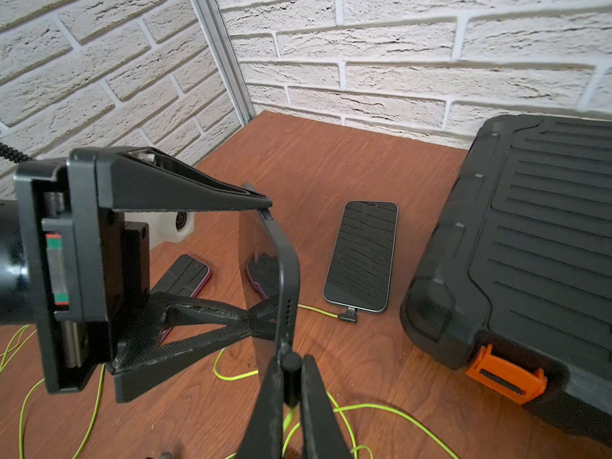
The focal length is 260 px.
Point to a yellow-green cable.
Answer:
(288, 419)

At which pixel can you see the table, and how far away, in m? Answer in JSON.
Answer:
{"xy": [336, 158], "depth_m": 0.459}

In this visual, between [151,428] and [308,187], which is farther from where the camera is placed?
[308,187]

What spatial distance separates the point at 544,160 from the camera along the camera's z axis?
0.250m

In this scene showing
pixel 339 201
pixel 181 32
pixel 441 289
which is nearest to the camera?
pixel 441 289

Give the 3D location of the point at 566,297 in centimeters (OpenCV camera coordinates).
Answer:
(17.0, 4.1, 17.8)

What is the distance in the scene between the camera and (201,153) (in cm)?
62.9

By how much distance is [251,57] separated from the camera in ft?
1.852

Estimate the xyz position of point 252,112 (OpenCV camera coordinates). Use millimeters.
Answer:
(-145, -293, 681)

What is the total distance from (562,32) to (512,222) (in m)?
0.201

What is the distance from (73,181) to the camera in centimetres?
8.9

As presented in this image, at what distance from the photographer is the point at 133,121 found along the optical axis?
0.496 metres

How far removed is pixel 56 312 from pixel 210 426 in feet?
0.658

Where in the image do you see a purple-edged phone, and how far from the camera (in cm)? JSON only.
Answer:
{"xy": [185, 278], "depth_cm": 35.2}

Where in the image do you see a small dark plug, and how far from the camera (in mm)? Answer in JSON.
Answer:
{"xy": [291, 361], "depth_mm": 86}

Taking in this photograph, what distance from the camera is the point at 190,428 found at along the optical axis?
0.245m

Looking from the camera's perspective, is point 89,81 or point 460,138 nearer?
point 460,138

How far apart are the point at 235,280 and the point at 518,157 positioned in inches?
13.30

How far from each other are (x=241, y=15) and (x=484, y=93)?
1.527 ft

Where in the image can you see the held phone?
[288, 274]

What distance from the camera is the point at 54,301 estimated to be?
0.102 metres

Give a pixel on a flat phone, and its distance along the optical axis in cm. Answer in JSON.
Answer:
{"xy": [362, 256], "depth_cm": 31.2}

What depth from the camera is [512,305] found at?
0.596ft
